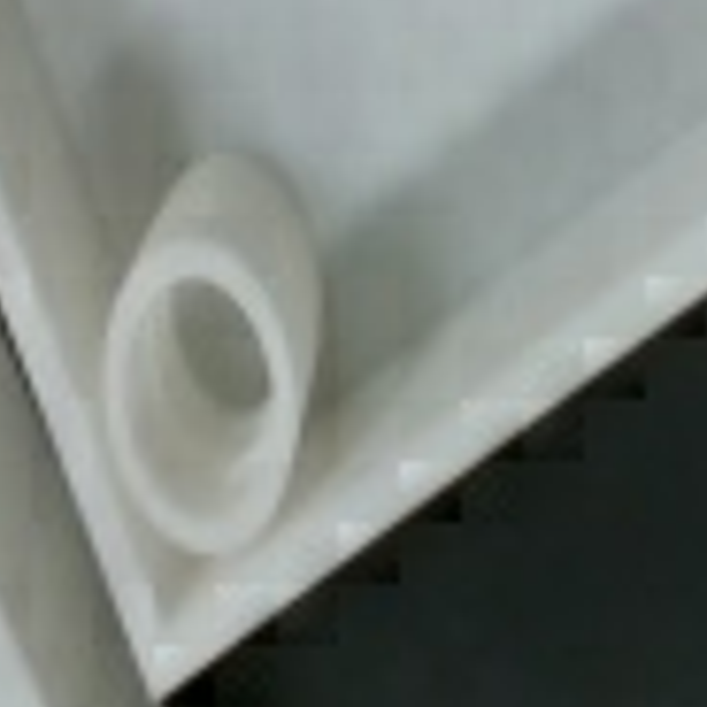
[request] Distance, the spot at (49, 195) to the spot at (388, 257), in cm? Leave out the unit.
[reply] 5.9
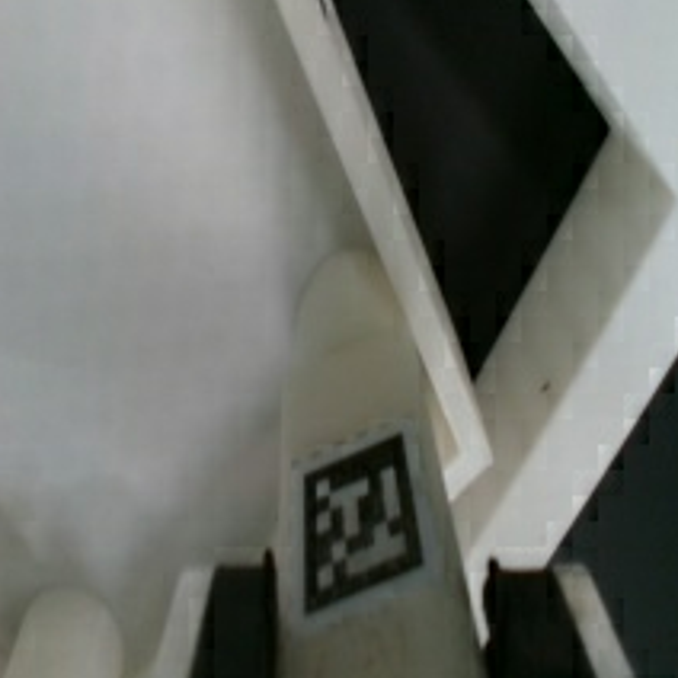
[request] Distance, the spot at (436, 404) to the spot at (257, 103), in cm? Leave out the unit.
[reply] 6.9
